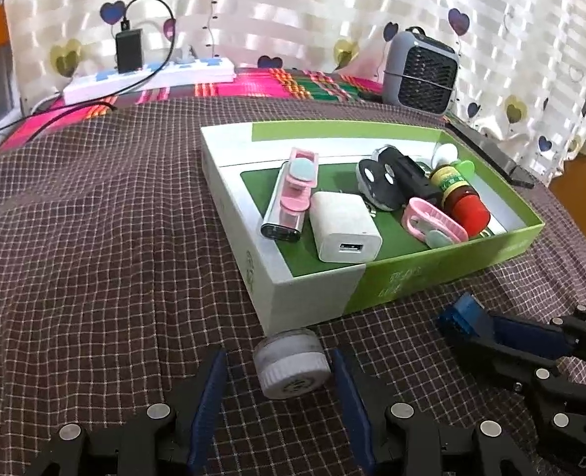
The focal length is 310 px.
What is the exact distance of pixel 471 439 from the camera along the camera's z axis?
6.0 cm

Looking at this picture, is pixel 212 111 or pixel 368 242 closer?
pixel 368 242

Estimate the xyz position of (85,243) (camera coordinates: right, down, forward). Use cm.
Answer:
(-12.1, 0.0, 15.0)

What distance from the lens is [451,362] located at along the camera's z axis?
0.13 meters

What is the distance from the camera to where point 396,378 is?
0.12m

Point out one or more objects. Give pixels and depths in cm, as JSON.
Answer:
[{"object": "small white round screw-lid jar", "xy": [292, 366], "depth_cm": 9.8}, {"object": "soft checked cloth", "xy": [54, 259], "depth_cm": 13.7}, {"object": "green-and-white cardboard box", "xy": [313, 296], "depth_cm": 11.5}]

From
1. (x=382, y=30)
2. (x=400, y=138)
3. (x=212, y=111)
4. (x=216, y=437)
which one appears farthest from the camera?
(x=382, y=30)

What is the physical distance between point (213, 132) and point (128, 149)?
0.09m

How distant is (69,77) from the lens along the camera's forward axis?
37.7cm

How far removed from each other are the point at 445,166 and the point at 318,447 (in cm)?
21.6

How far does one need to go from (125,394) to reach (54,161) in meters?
0.22

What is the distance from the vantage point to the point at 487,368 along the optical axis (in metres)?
0.11

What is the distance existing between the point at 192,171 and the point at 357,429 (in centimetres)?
19.7

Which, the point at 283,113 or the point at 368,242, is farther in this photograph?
the point at 283,113

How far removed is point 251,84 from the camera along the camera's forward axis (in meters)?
0.40

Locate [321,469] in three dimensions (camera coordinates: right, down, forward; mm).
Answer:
(12, 85, 90)

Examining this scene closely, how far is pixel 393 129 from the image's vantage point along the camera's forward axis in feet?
0.85

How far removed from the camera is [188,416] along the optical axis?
2.73 inches
